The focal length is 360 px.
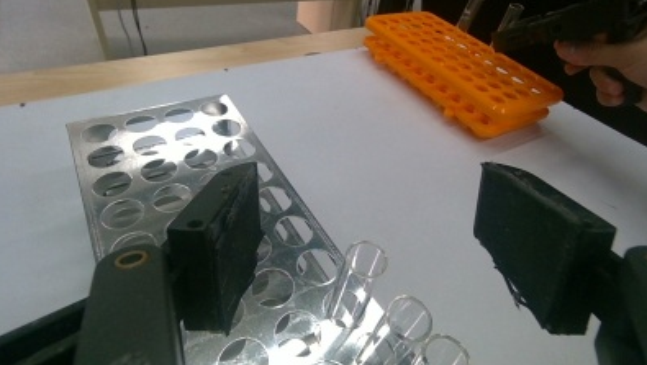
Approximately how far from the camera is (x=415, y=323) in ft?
0.37

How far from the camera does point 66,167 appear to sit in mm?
290

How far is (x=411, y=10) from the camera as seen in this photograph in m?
1.50

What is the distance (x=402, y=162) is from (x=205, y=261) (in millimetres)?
295

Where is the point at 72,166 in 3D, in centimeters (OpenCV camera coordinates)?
(-20.3, -1.3, 29.2)

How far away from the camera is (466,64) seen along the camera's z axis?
16.44 inches

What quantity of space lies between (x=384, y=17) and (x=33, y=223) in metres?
0.46

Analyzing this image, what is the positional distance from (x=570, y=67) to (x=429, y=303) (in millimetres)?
309

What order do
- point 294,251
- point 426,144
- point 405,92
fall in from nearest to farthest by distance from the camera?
point 294,251, point 426,144, point 405,92

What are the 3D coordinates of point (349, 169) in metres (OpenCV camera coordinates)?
(0.025, -0.012, 0.331)

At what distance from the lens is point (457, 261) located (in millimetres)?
271

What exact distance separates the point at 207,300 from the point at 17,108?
1.241 feet

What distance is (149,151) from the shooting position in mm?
209

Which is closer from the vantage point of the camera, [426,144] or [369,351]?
[369,351]

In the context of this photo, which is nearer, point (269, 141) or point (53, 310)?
point (53, 310)

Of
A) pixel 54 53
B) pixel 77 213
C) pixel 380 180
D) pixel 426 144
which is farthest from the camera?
pixel 54 53

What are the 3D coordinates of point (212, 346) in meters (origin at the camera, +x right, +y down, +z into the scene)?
(-0.043, 0.063, 0.137)

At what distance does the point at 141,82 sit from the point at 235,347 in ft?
1.25

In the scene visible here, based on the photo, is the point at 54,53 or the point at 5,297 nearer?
the point at 5,297

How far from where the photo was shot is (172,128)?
0.744ft

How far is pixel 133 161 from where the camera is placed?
0.20m

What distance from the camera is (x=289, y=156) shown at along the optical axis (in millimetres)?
334

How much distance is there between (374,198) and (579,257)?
0.781ft
